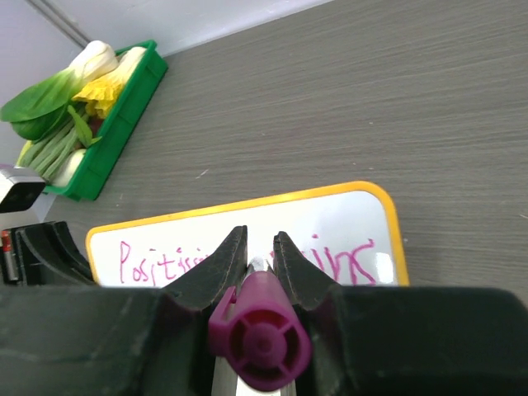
Q: Seen from the camera, which is farther off, the purple marker at <257, 332> or the board at <341, 224>?
A: The board
Q: Estimate the purple marker at <257, 332>'s real width, not how big it looks in the image.
A: 0.6 inches
